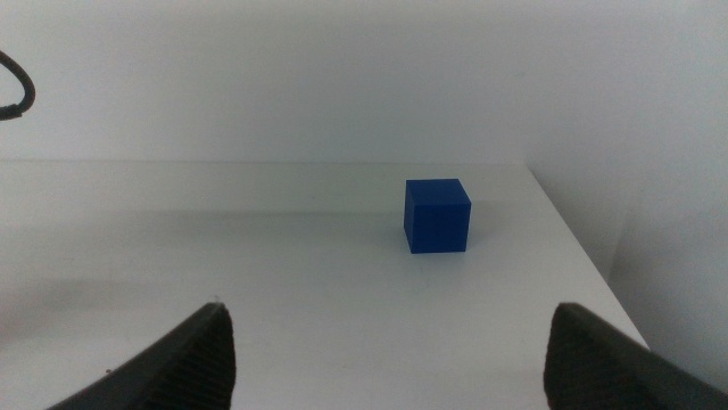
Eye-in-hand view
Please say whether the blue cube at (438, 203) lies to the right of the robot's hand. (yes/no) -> yes
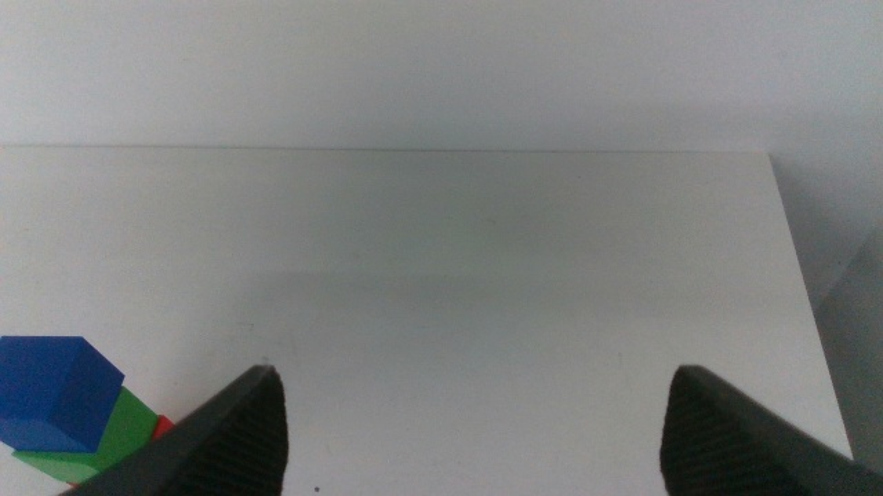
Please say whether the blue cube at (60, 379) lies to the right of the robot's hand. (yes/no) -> no
